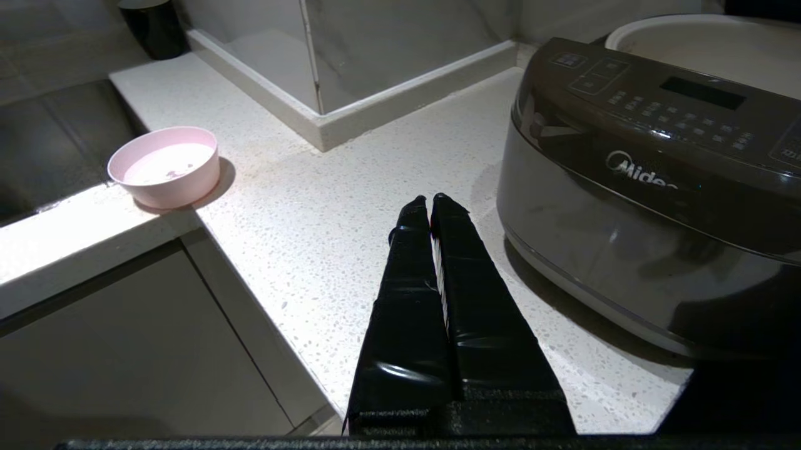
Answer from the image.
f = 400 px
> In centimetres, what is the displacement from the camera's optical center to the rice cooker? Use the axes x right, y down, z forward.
[13.6, -2.2, 22.0]
